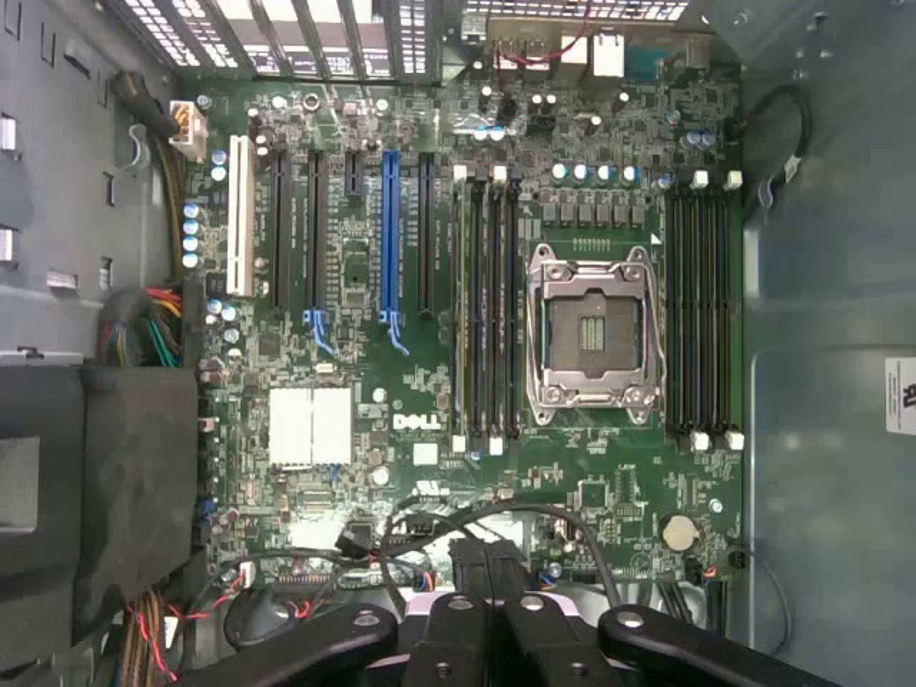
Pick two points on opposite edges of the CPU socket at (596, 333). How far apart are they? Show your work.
Physical span: about 8.4 cm
Opposite edges: (596, 261), (596, 407)
Span in the image = 407 - 261 = 146 px
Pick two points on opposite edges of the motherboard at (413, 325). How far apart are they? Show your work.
Physical span: about 30.6 cm
Opposite edges: (207, 327), (741, 323)
Span in the image = sqrt((741 - 207)^2 + (327 - 323)^2) = 534 px
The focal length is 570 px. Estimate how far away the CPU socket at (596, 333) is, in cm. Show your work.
Distance from the camera = focal length * physical span / span in the image = 570 * 8.4 / 146 = 32.8 cm
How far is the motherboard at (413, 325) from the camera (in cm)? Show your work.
Distance from the camera = focal length * physical span / span in the image = 570 * 30.6 / 534 = 32.7 cm
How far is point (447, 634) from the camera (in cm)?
9.5
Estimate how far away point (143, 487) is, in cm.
23.6
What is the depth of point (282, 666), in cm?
8.4
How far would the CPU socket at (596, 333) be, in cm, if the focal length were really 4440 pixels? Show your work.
Distance from the camera = focal length * physical span / span in the image = 4440 * 8.4 / 146 = 255.5 cm
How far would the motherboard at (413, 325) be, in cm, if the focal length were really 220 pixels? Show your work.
Distance from the camera = focal length * physical span / span in the image = 220 * 30.6 / 534 = 12.6 cm
